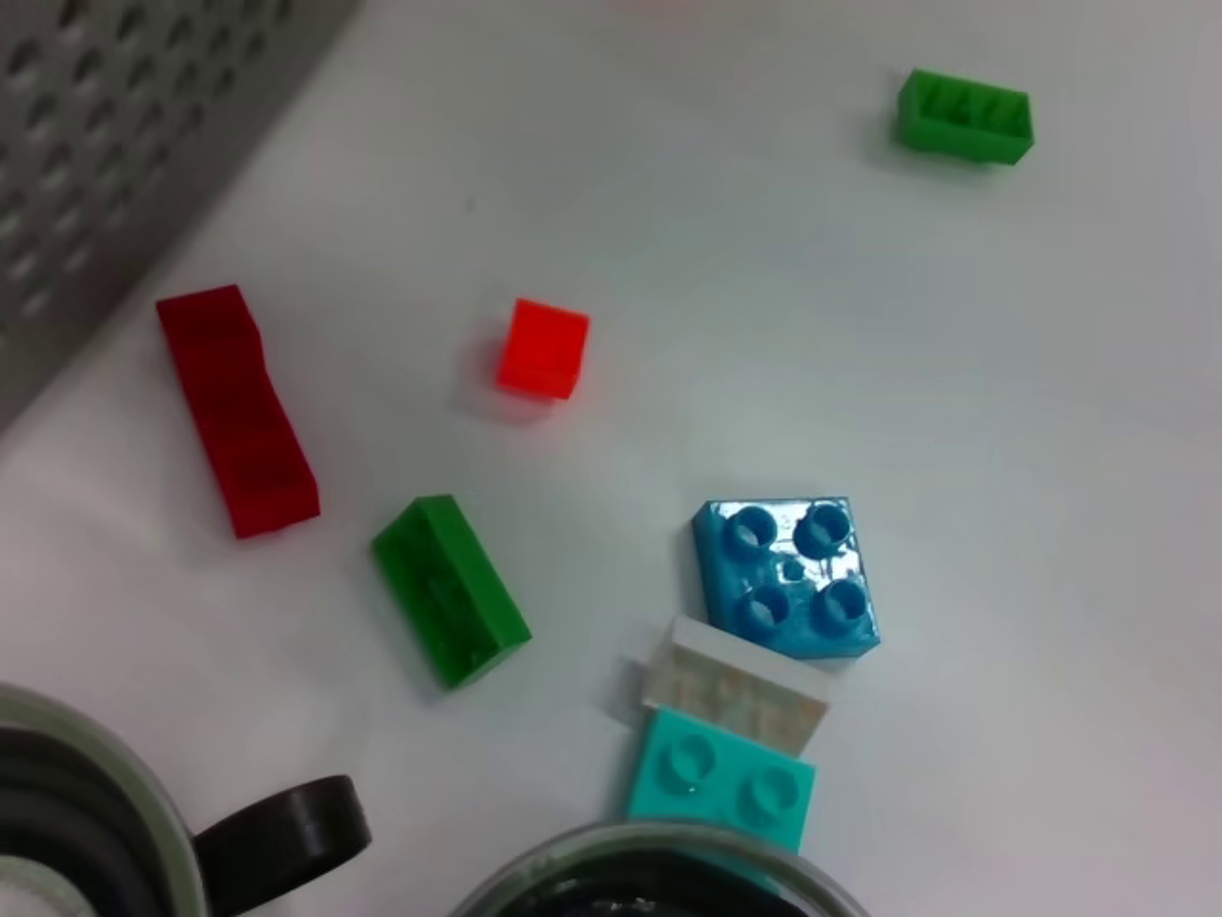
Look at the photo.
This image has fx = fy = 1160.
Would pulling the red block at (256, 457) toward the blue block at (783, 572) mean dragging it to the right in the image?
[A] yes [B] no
A
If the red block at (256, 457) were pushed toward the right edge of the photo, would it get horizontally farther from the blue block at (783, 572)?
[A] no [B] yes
A
